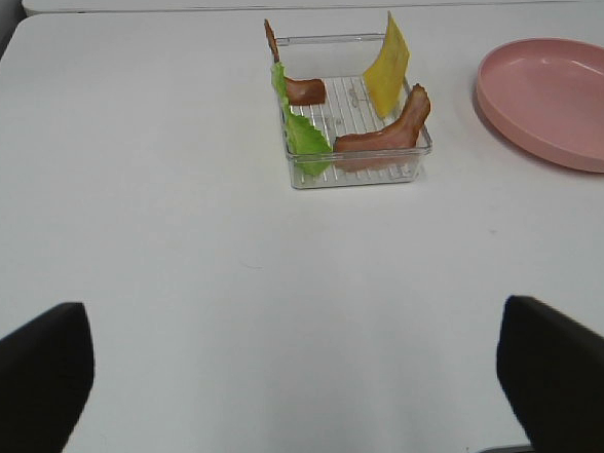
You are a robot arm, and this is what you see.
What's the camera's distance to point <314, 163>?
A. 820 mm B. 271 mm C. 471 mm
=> C
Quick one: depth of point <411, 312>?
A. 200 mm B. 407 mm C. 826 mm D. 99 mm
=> B
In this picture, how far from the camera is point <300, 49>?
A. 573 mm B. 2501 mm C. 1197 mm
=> A
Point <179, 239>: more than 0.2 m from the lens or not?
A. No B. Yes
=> B
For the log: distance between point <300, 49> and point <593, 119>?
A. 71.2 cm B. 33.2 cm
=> B
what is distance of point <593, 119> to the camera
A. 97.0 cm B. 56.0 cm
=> B
